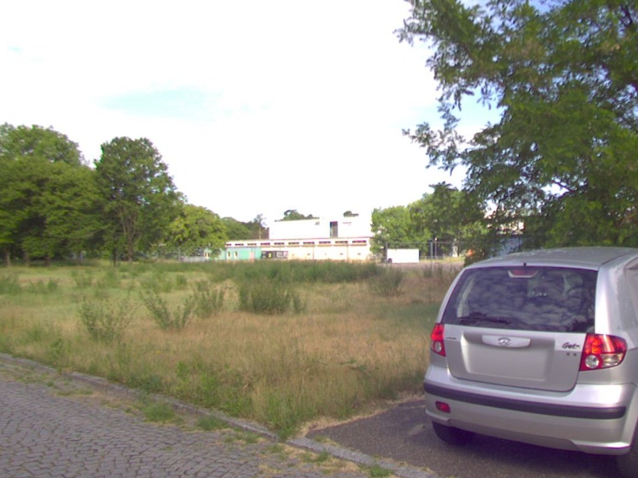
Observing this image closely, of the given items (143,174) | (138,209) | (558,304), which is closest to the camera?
(558,304)

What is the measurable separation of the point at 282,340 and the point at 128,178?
47.7 meters

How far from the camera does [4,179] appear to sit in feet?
220

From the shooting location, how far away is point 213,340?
1069 cm

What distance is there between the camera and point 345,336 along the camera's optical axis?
10.1 m

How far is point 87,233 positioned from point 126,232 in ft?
24.4

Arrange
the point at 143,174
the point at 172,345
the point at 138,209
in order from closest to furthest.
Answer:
the point at 172,345 → the point at 138,209 → the point at 143,174

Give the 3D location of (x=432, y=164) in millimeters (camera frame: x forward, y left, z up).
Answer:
(11596, -2165, 1357)

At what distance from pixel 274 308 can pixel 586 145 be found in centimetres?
863

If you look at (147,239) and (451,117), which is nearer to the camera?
(451,117)

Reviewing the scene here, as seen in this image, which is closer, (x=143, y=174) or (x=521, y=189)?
(x=521, y=189)

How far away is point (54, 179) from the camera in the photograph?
6495 cm

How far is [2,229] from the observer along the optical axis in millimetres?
64947

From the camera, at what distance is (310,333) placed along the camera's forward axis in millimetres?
10682

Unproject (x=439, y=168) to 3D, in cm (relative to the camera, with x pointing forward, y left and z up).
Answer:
(1110, -219, 124)

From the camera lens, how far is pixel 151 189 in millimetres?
55901

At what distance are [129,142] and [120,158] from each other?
228 cm

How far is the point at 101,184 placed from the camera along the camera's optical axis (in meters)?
56.7

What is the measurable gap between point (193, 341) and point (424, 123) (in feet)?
18.1

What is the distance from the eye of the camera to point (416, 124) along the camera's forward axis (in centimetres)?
1135

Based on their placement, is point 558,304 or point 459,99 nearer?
point 558,304

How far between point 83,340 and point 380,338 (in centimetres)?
494

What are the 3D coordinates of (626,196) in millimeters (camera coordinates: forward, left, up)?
(7181, -3753, 504)
